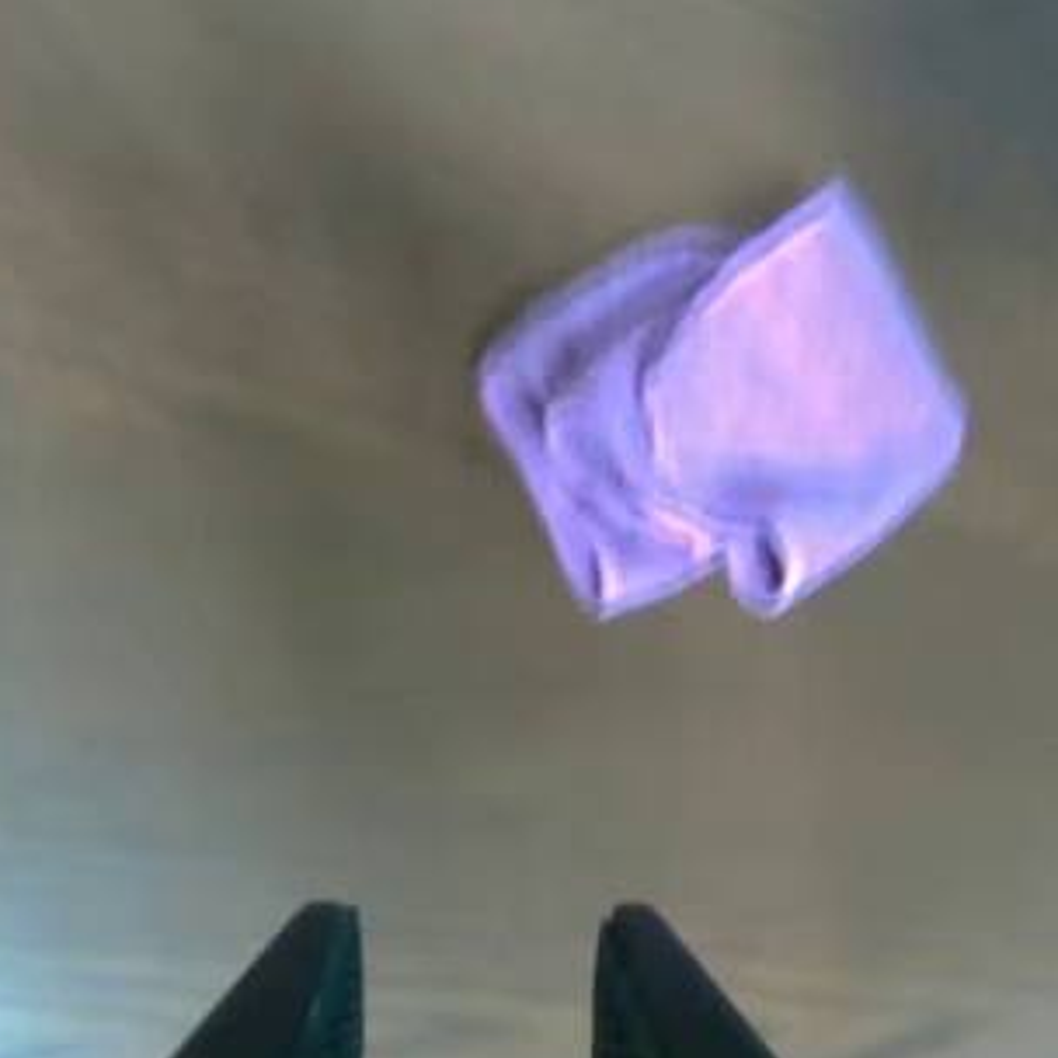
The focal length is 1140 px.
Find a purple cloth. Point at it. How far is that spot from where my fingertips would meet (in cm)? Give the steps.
Where the fingertips would meet: pixel (457, 959), depth ≈ 9.5 cm
Purple cloth: pixel (718, 395), depth ≈ 38.0 cm
Forward = object depth - fingertip depth = 38.0 - 9.5 = 28.5 cm
Right of the fingertips ≈ 8.5 cm
Down from the fingertips ≈ -8.9 cm
Total distance = sqrt(forward^2 + right^2 + down^2) = sqrt(28.5^2 + 8.5^2 + (-8.9)^2) = 31.0 cm
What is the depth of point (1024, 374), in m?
0.462
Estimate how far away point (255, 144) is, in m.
0.373
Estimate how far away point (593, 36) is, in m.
0.423
